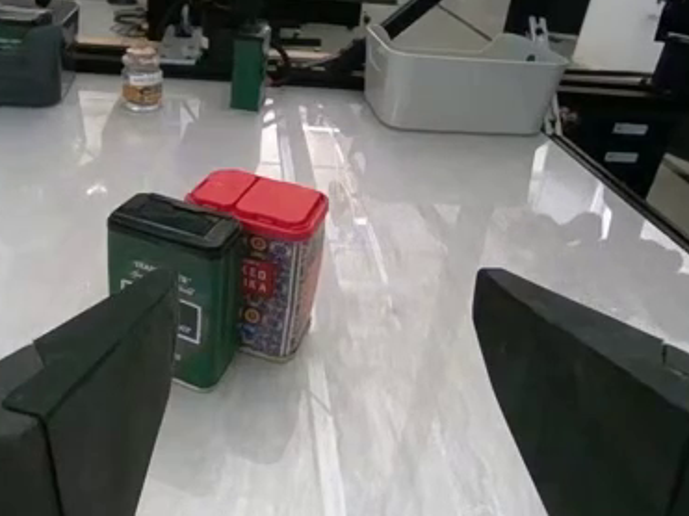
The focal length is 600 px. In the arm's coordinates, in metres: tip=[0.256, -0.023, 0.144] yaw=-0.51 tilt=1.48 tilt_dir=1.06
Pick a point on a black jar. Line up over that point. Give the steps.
Black jar: at (203, 277)
Where the gripper would land: below the picture
Offset right in the picture ≈ -0.035 m
Offset up in the picture ≈ 0.130 m
Picture right, in the arm's axes = (cos(yaw), sin(yaw)) = (cos(-0.51), sin(-0.51)) = (0.873, -0.488)
Picture up, in the arm's axes = (-sin(yaw), cos(yaw)) = (0.488, 0.873)
Move = offset right · picture right + offset up · picture up = -0.035 · (0.873, -0.488) + 0.130 · (0.488, 0.873) = (0.033, 0.131) m
Target = tip + move = (0.256, -0.023) + (0.033, 0.131) = (0.289, 0.108) m
Length of the move = √(0.033² + 0.131²) = 0.135 m
Lined up before the move (within 0.02 m)? 0.135 ≥ 0.02, so no
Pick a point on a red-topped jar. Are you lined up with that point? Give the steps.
Red-topped jar: at (273, 266)
Where the gripper would land: below the picture
Offset right in the picture ≈ -0.003 m
Offset up in the picture ≈ 0.152 m
Picture right, in the arm's axes = (cos(yaw), sin(yaw)) = (cos(-0.51), sin(-0.51)) = (0.873, -0.488)
Picture up, in the arm's axes = (-sin(yaw), cos(yaw)) = (0.488, 0.873)
Move = offset right · picture right + offset up · picture up = -0.003 · (0.873, -0.488) + 0.152 · (0.488, 0.873) = (0.072, 0.134) m
Target = tip + move = (0.256, -0.023) + (0.072, 0.134) = (0.328, 0.111) m
Length of the move = √(0.072² + 0.134²) = 0.152 m
Lined up (within 0.02 m)? 0.152 ≥ 0.02, so no
